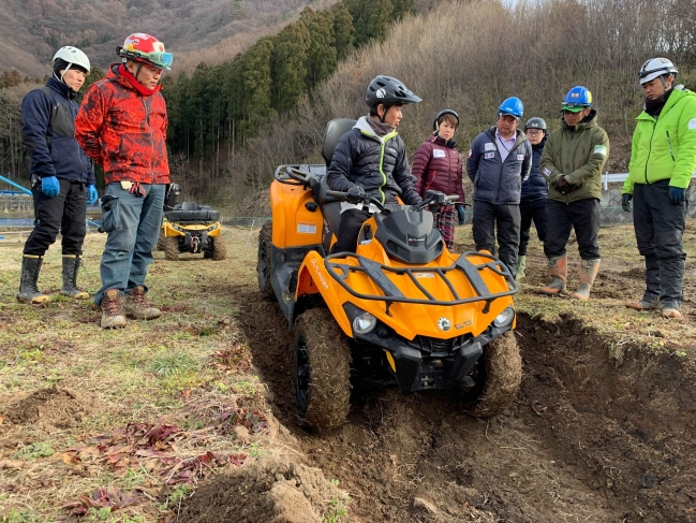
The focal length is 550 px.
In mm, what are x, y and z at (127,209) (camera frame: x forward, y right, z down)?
(4353, -1738, -405)

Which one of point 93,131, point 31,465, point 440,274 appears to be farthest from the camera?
point 93,131

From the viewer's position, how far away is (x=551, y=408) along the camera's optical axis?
365 centimetres

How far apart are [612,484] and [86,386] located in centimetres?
286

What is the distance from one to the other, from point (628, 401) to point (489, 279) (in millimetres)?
1231

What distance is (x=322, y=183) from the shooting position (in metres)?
4.53

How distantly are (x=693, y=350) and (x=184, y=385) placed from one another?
3.12 meters

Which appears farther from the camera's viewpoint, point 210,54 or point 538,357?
point 210,54

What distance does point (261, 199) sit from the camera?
112 ft

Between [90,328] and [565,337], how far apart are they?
3.62 meters

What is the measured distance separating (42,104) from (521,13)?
29023 millimetres

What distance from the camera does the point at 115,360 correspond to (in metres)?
3.44

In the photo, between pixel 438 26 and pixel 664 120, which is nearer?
pixel 664 120

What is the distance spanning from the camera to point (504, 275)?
129 inches

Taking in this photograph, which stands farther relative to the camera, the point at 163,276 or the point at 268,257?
the point at 163,276

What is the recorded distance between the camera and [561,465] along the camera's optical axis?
312cm

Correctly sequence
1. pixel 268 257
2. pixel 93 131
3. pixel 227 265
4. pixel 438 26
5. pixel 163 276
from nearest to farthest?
pixel 93 131
pixel 268 257
pixel 163 276
pixel 227 265
pixel 438 26

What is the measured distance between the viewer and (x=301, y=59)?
38.3 meters

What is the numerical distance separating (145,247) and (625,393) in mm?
3834

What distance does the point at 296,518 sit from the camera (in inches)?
72.1

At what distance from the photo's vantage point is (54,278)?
6331mm

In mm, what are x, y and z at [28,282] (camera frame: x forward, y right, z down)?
(4952, -2859, 192)

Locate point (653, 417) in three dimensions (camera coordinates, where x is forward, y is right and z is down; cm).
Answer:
(328, 181, 92)
